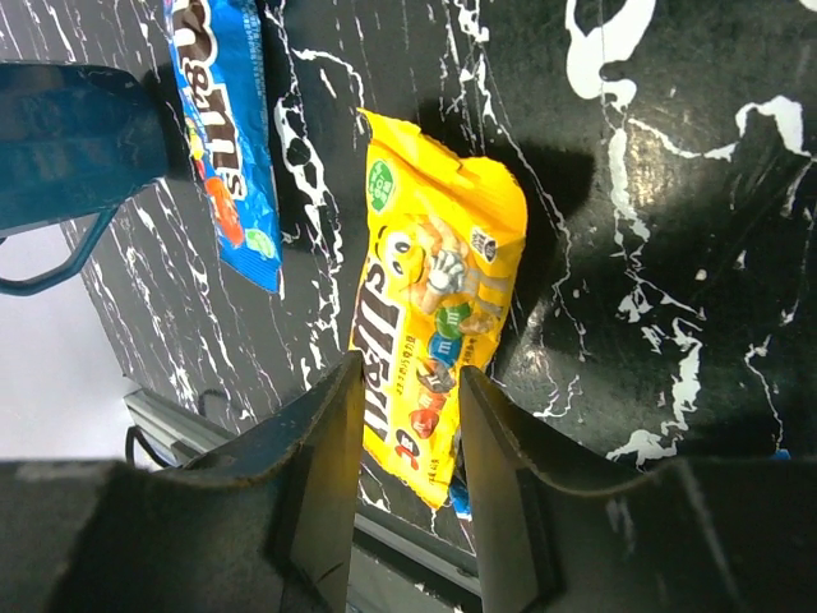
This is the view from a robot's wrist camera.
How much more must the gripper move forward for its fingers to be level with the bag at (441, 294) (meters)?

0.018 meters

